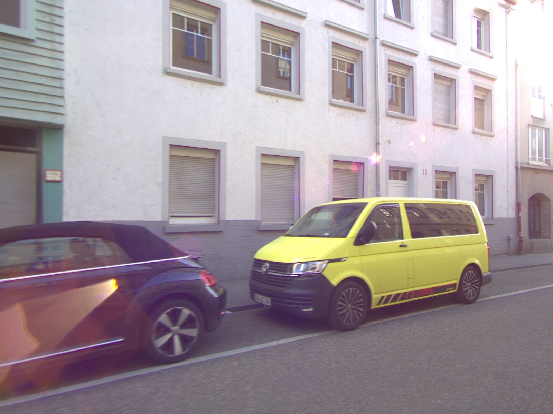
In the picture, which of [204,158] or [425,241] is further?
[204,158]

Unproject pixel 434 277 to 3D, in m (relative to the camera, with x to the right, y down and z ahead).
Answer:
(2.66, 1.15, 5.82)

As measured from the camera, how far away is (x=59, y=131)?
591 cm

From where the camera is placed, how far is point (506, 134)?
45.1 ft

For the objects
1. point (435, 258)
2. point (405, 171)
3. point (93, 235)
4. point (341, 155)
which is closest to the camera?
point (93, 235)

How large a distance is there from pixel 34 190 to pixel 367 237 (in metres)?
5.86

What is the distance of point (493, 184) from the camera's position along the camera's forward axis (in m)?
13.2

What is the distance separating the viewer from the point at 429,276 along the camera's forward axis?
226 inches

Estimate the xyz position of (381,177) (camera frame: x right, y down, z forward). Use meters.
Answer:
(3.11, -0.83, 10.24)

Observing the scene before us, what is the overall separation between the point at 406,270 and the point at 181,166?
16.0 feet

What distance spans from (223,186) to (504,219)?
1175 cm

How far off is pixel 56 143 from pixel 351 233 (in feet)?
17.3

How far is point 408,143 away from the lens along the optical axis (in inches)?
428

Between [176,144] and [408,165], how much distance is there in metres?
7.29

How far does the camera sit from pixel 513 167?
45.7 ft

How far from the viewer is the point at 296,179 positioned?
28.6 ft

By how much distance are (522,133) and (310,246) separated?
14.0 meters

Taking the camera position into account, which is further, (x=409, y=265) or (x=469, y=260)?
(x=469, y=260)

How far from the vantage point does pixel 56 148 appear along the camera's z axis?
5904mm

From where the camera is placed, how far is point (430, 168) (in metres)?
11.4

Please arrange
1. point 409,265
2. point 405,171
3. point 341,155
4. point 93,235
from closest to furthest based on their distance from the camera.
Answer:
1. point 93,235
2. point 409,265
3. point 341,155
4. point 405,171

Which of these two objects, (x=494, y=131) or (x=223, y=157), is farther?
(x=494, y=131)

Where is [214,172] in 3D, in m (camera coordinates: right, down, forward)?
(-1.40, -0.76, 7.68)
